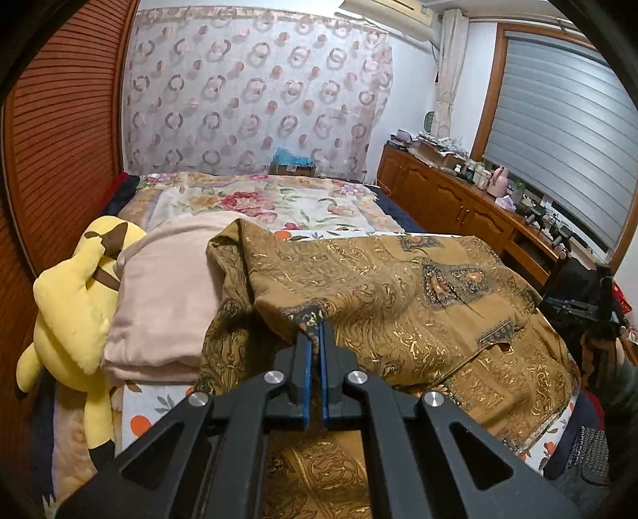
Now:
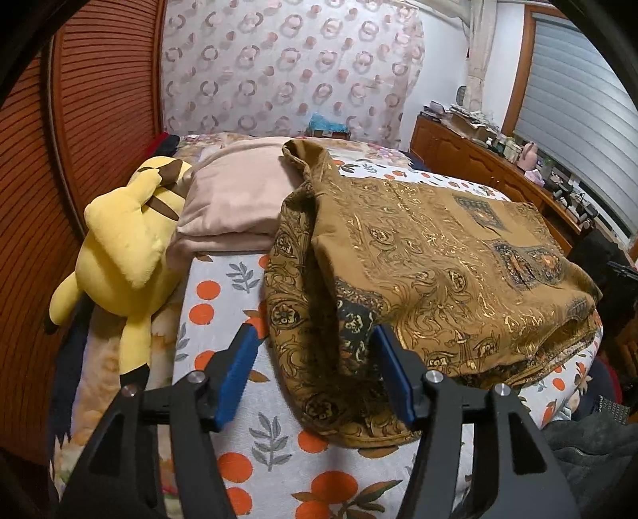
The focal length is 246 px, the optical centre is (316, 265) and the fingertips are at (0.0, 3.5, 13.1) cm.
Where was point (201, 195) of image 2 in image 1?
[125, 306]
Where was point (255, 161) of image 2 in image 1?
[183, 256]
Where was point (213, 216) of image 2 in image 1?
[134, 346]
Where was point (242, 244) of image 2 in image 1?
[166, 377]
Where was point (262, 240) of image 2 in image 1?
[186, 373]
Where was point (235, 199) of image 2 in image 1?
[156, 322]
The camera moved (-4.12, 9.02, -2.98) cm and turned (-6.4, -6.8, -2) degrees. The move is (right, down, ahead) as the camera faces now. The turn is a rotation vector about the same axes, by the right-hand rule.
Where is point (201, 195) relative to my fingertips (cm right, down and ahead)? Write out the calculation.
In image 1: (125, 306)
Lens distortion: too large to triangulate
Depth by eye: about 24.4 cm
Right of the camera: about -12.8 cm
Down from the camera: about -7.7 cm
Offset = (right, down, depth) - fingertips = (-12.8, -7.7, 24.4) - (0.0, 3.5, 13.1) = (-12.8, -11.2, 11.3) cm
Between the fingers? no
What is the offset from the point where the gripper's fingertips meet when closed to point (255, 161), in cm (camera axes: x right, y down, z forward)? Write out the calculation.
In image 1: (183, 256)
Lens distortion: too large to triangulate
Depth by eye: about 28.9 cm
Right of the camera: about -7.8 cm
Down from the camera: about -13.2 cm
Offset = (right, down, depth) - fingertips = (-7.8, -13.2, 28.9) - (0.0, 3.5, 13.1) = (-7.8, -16.7, 15.8) cm
Between the fingers? no
